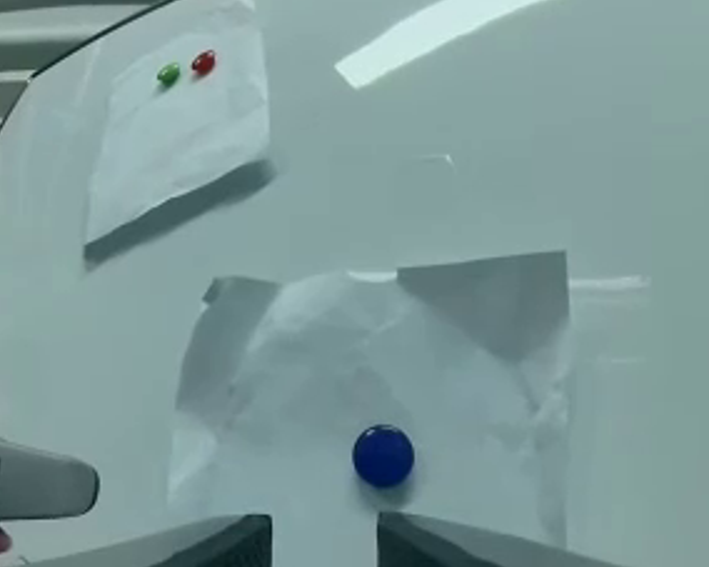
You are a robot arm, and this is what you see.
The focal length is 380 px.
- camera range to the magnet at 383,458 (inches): 6.5
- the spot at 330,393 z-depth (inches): 7.5
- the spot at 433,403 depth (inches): 6.9
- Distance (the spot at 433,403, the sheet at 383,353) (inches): 1.4
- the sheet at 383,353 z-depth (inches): 7.4
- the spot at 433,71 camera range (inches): 10.3
